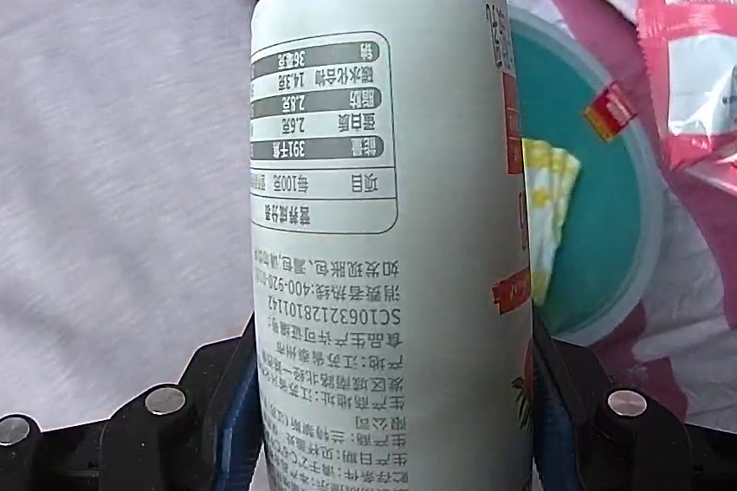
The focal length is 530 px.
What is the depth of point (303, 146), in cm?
7.9
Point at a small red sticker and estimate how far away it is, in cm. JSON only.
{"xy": [610, 111], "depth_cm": 36.3}
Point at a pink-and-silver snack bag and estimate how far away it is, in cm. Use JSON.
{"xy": [732, 87], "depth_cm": 12.5}
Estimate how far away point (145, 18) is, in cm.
20.1
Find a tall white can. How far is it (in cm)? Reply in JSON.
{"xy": [381, 265], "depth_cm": 7.5}
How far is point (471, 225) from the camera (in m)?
0.08
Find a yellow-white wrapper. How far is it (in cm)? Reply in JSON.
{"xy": [547, 187], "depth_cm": 39.6}
